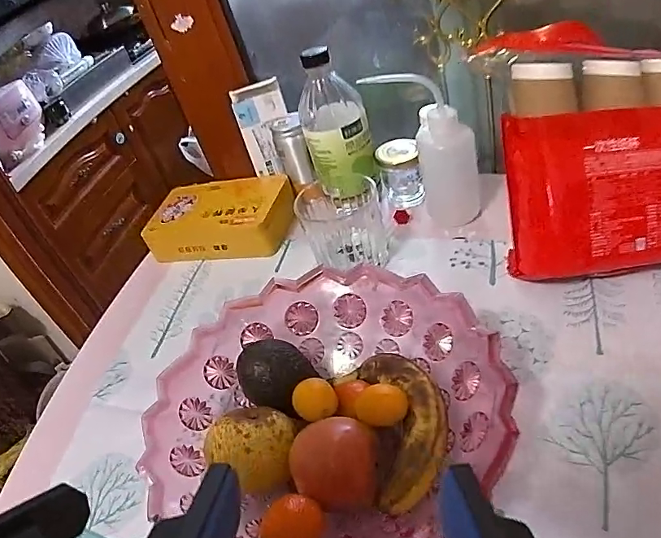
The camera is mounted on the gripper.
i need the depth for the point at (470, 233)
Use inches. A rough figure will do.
21 inches
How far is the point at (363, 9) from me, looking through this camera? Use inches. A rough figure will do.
22 inches
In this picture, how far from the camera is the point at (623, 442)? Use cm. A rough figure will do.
32 centimeters
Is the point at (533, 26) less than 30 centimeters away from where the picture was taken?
no
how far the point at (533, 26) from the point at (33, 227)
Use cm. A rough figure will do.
119 centimeters
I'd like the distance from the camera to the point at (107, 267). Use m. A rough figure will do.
1.46 meters
